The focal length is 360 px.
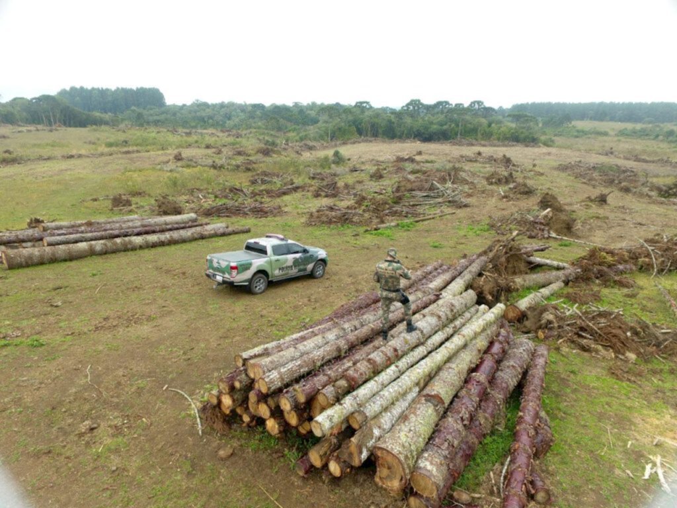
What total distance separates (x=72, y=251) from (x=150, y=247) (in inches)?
124

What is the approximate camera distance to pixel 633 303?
39.1 ft

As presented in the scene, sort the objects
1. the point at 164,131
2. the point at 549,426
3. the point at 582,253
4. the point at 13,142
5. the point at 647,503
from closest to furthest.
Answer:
1. the point at 647,503
2. the point at 549,426
3. the point at 582,253
4. the point at 13,142
5. the point at 164,131

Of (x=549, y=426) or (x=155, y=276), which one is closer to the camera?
(x=549, y=426)

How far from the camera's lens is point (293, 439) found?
634cm

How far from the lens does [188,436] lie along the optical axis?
256 inches

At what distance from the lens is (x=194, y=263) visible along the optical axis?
15930 millimetres

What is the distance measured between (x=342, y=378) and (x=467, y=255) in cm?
1255

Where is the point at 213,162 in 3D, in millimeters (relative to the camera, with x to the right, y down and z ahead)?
(-13418, -9807, 38906)

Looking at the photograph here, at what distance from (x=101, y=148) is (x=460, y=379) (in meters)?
54.5

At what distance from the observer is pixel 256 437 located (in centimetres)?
648

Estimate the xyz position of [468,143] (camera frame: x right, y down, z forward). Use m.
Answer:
(24.39, -20.66, 68.19)

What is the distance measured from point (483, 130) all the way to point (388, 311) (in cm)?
8000

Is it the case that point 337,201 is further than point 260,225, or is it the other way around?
point 337,201

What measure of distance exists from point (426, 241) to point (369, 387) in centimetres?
1459

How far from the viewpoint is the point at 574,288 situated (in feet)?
42.9

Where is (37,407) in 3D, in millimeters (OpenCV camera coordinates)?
(-5832, 2964, 7035)

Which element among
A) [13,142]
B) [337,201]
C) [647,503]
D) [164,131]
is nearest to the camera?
[647,503]

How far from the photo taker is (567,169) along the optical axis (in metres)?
42.7

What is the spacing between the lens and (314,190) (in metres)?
31.9

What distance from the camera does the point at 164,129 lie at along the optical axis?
2876 inches

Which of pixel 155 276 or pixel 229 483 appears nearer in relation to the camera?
pixel 229 483

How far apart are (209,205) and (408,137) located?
203 ft
